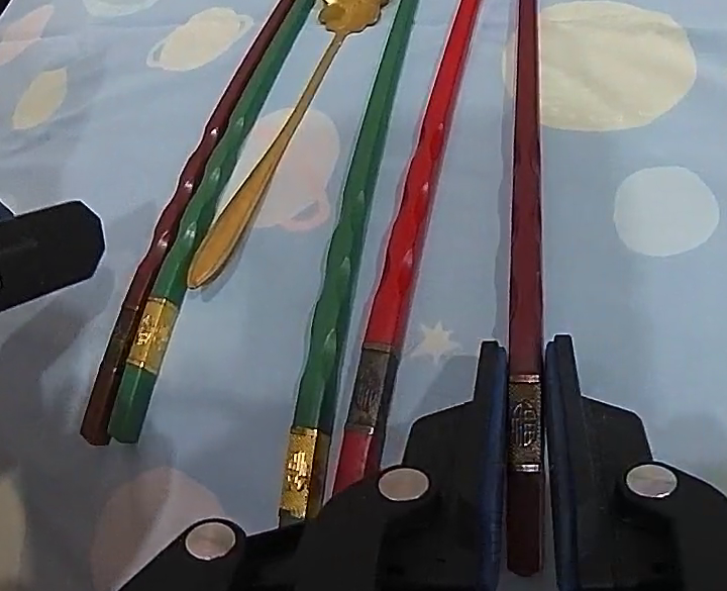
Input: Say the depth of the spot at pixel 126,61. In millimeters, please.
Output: 235 millimeters
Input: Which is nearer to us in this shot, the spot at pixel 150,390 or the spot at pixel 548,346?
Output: The spot at pixel 548,346
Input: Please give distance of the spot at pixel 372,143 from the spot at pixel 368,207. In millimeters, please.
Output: 18 millimeters
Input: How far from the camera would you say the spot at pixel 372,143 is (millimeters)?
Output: 164 millimeters
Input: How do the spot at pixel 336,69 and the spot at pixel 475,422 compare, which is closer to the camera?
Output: The spot at pixel 475,422
